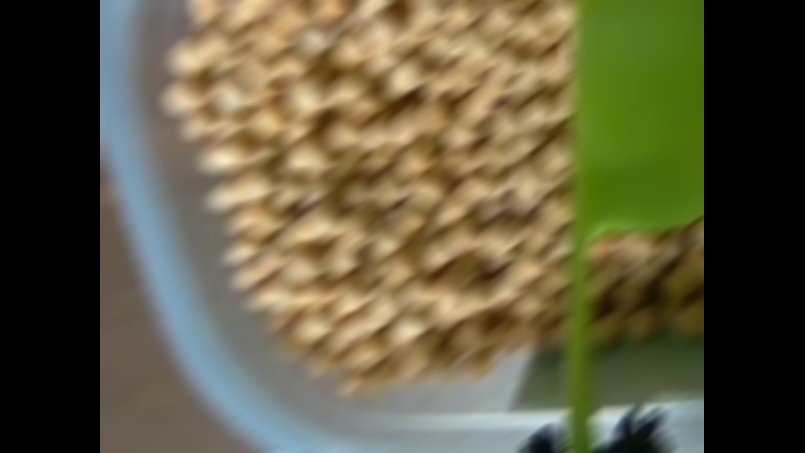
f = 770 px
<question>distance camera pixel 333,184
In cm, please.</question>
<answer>15.7</answer>
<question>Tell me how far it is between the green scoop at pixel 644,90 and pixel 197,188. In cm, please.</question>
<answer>9.0</answer>
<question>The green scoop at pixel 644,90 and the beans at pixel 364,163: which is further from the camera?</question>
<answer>beans</answer>
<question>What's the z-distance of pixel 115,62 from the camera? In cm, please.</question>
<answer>14.8</answer>
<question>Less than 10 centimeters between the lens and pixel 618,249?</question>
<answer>nope</answer>
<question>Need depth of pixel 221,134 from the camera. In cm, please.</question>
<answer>15.7</answer>
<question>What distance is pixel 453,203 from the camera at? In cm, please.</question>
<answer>15.4</answer>
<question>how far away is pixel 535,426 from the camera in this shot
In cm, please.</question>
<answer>14.6</answer>
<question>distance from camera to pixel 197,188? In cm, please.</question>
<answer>15.9</answer>
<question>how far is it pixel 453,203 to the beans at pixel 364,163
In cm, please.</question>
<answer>1.9</answer>
